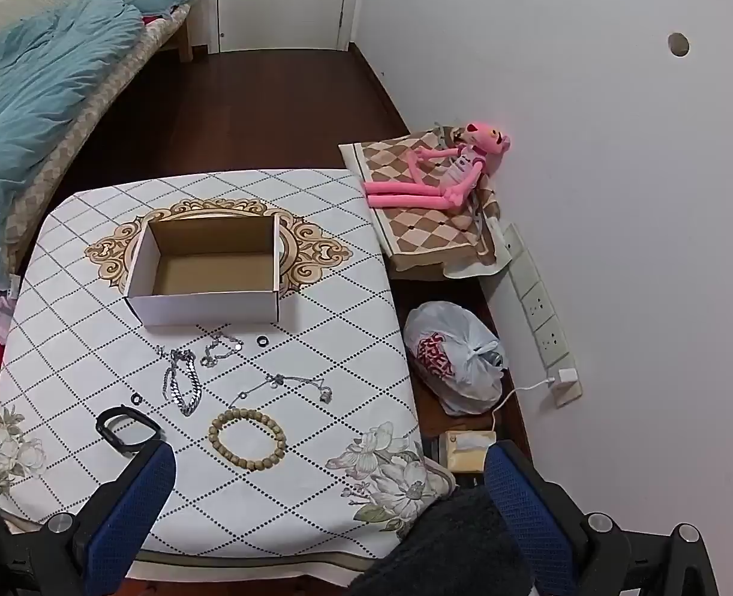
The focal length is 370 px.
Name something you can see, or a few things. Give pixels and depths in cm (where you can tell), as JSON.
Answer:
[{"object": "wall power strip", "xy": [543, 313], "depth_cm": 76.8}, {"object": "pink plush toy", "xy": [459, 171], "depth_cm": 90.2}, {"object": "plastic bag", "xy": [459, 358], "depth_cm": 78.1}, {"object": "wooden bead bracelet", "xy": [247, 439]}, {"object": "empty white cardboard box", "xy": [207, 307], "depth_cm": 39.9}, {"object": "small table", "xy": [63, 313], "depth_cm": 39.2}]

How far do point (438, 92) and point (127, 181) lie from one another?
1.193 meters

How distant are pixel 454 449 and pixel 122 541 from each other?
782 mm

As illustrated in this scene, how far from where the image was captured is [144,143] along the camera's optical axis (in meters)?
1.300

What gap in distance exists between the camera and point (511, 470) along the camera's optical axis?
0.091m

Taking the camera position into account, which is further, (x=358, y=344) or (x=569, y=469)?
(x=569, y=469)

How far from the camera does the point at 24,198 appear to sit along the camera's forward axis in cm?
49.7

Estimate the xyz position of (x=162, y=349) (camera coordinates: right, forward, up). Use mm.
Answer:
(-247, 398, -58)

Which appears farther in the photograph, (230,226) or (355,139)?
(355,139)

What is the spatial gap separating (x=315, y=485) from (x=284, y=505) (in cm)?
4.0

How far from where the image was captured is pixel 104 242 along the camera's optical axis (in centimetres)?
46.9

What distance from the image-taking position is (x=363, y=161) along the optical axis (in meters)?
1.019

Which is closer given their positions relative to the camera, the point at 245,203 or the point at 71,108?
the point at 245,203

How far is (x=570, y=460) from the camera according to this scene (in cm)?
64.9

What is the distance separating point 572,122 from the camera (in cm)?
61.2

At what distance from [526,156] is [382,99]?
3.868ft

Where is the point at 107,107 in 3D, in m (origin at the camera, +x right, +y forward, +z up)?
(-0.753, 0.809, 0.610)

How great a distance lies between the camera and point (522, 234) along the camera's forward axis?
0.836m
